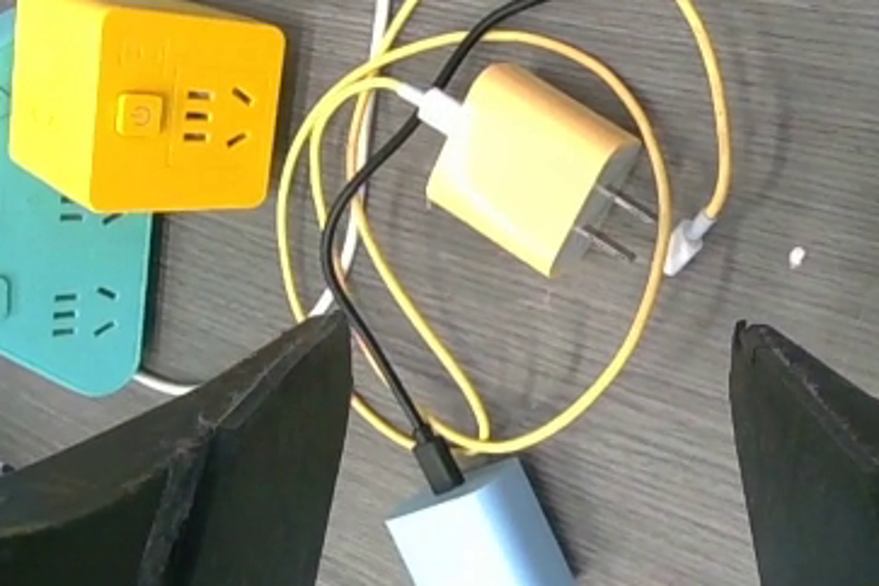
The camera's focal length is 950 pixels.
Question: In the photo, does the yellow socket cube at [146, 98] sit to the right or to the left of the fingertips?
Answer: left

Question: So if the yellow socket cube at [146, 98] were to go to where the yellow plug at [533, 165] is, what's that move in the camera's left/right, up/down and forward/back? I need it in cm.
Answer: right: 11.3 cm, down: 2.2 cm, back: 3.2 cm

